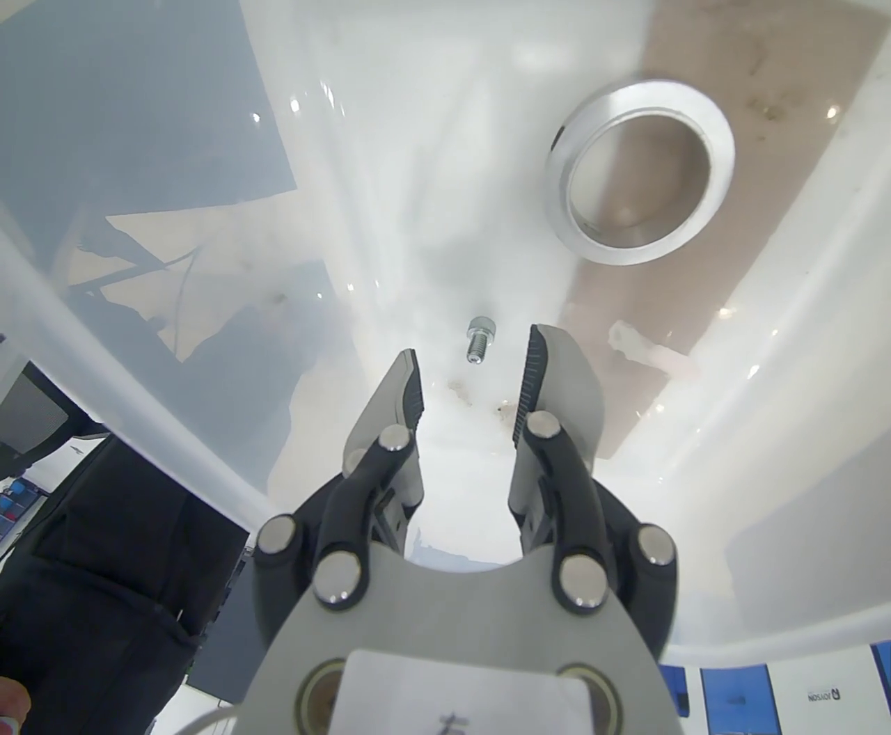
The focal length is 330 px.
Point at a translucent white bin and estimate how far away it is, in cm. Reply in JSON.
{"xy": [800, 294], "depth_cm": 12.2}
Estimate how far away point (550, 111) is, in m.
0.096
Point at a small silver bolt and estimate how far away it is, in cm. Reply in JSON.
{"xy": [476, 338], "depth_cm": 15.5}
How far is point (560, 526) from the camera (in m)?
0.066
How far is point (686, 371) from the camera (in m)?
0.157
